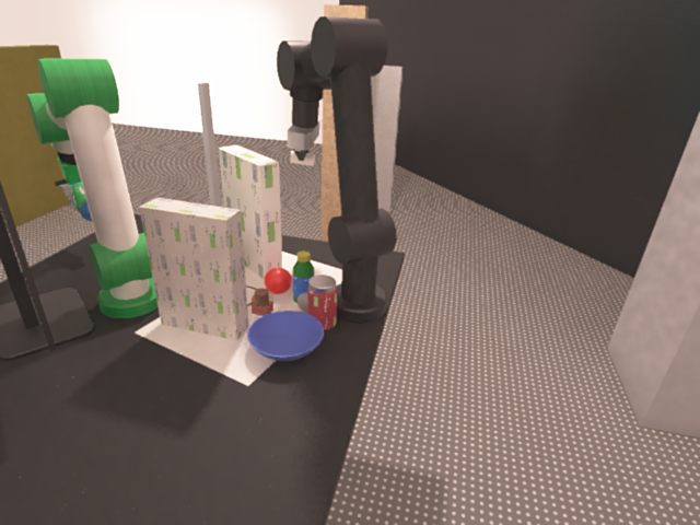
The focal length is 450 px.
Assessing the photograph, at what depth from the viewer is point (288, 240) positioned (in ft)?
4.571

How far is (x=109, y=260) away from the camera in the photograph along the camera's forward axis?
3.089ft

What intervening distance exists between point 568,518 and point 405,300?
1.284 m

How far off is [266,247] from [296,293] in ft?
0.494

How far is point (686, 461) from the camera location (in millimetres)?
1609

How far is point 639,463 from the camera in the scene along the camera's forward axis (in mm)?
1592

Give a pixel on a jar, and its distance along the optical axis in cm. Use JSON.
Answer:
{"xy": [323, 300], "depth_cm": 94.6}

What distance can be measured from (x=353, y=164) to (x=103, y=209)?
1.714 ft

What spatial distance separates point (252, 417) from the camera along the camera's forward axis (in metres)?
0.767

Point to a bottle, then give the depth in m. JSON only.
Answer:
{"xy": [302, 275], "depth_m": 1.041}

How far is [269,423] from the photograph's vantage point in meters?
0.756

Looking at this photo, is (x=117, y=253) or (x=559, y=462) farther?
(x=559, y=462)

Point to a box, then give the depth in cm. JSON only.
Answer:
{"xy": [197, 266], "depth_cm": 88.4}

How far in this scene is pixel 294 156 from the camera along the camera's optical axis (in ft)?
3.798

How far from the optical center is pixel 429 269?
2.799 metres

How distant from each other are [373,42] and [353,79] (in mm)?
76

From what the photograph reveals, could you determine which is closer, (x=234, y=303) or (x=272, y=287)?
(x=234, y=303)

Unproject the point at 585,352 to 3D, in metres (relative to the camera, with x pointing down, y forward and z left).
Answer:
(0.428, 2.133, -1.119)

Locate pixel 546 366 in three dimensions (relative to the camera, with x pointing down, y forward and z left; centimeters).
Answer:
(47.2, 203.0, -88.7)

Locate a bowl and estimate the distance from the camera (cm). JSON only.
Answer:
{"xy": [286, 335], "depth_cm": 96.4}

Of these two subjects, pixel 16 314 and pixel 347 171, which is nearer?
pixel 347 171
